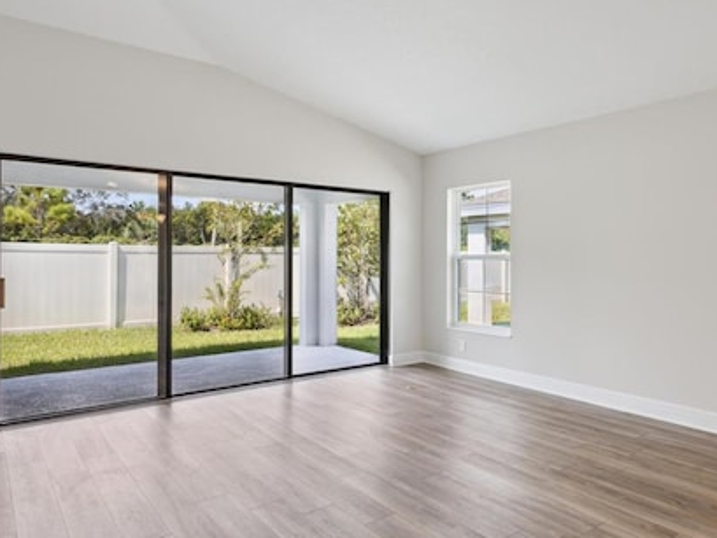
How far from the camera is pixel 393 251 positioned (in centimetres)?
614

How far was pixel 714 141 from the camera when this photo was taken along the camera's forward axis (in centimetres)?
370

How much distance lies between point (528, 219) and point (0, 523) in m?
4.44

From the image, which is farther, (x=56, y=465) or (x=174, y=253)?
(x=174, y=253)

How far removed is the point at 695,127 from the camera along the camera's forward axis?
12.5 feet

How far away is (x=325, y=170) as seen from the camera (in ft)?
18.5

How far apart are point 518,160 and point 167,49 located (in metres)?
3.36

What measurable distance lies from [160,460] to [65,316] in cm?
192

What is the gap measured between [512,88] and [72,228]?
3819 millimetres

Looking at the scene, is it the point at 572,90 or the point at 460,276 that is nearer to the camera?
the point at 572,90

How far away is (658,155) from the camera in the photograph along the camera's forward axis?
13.3ft

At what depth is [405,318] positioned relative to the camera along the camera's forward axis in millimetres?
6267

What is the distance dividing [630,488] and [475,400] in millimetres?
1846

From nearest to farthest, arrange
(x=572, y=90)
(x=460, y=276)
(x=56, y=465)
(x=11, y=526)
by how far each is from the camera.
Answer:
(x=11, y=526), (x=56, y=465), (x=572, y=90), (x=460, y=276)

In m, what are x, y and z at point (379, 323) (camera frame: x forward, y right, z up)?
(6.30, 0.26, -0.63)

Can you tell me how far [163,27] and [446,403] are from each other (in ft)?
12.8

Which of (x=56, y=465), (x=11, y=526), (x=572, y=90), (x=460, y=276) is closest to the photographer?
(x=11, y=526)

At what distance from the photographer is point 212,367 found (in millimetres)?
5720

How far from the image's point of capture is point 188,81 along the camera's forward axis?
189 inches

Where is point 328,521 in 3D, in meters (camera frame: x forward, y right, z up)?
(2.59, -0.14, -1.20)

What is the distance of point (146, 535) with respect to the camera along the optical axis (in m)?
2.49

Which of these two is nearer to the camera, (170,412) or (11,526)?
(11,526)

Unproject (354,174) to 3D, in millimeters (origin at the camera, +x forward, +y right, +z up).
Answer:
(5841, -26, 1046)
